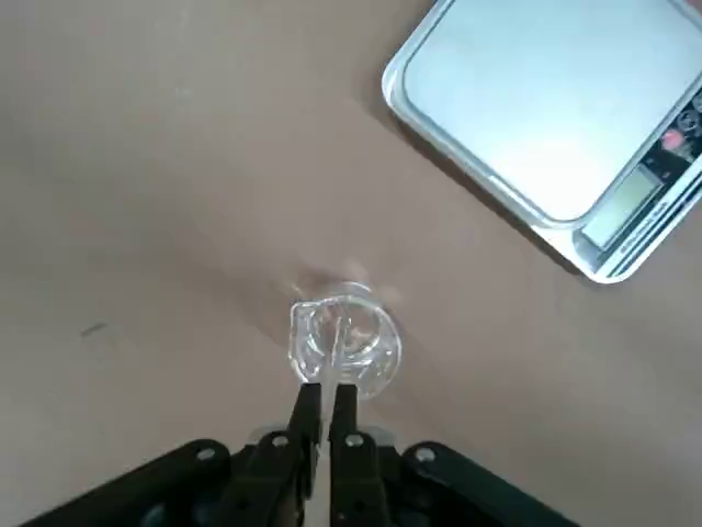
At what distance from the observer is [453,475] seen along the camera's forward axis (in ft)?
0.308

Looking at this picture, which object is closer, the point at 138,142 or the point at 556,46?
the point at 556,46

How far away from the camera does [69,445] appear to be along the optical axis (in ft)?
1.006

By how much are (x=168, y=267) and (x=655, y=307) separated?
341 mm

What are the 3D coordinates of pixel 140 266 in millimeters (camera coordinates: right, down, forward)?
(-145, -2, 291)

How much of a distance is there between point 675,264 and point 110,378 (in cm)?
40.5

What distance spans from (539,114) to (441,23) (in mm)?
77

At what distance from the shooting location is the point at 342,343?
0.284 meters

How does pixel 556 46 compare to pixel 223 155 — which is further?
pixel 223 155

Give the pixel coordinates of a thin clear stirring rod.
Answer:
[337, 357]

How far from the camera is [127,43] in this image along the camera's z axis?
273 mm

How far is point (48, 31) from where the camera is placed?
0.271m

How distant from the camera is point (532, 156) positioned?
24.9 cm

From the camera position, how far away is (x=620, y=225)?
0.883 ft

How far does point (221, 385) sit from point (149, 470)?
0.214 m

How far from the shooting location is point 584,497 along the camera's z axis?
315mm

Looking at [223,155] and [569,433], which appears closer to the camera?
[223,155]

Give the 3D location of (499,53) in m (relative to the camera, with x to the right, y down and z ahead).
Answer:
(0.084, -0.124, 0.242)
